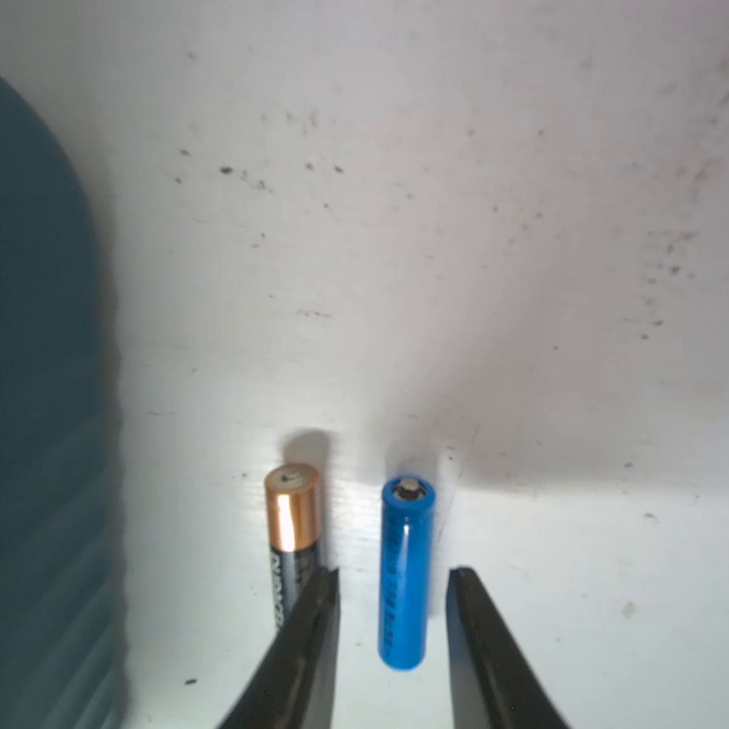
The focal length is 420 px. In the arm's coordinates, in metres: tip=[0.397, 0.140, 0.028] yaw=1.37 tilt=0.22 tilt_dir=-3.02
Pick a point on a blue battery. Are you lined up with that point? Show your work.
Blue battery: at (404, 577)
Spot straight below the gripper: (387, 560)
Gap right in the image ≈ 0.005 m
Gap up in the image ≈ -0.004 m
Image right, in the arm's axes = (cos(yaw), sin(yaw)) = (cos(1.37), sin(1.37)) = (0.199, 0.980)
Image up, in the arm's axes = (-sin(yaw), cos(yaw)) = (-0.980, 0.199)
Move = gap right × image right + gap up × image up = 0.005 × (0.199, 0.980) + (-0.004) × (-0.980, 0.199) = (0.005, 0.004) m
Target = tip + move = (0.397, 0.140) + (0.005, 0.004) = (0.402, 0.144) m
Length of the move = √(0.005² + 0.004²) = 0.006 m
Lined up (within 0.02 m)? 0.006 < 0.02, so yes
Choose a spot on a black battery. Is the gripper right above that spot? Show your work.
Black battery: at (293, 531)
Spot straight below the gripper: (387, 560)
Gap right in the image ≈ -0.023 m
Gap up in the image ≈ 0.008 m
Image right, in the arm's axes = (cos(yaw), sin(yaw)) = (cos(1.37), sin(1.37)) = (0.199, 0.980)
Image up, in the arm's axes = (-sin(yaw), cos(yaw)) = (-0.980, 0.199)
Move = gap right × image right + gap up × image up = -0.023 × (0.199, 0.980) + 0.008 × (-0.980, 0.199) = (-0.012, -0.021) m
Target = tip + move = (0.397, 0.140) + (-0.012, -0.021) = (0.385, 0.119) m
Length of the move = √((-0.012)² + (-0.021)²) = 0.024 m
Lined up (within 0.02 m)? 0.024 ≥ 0.02, so no
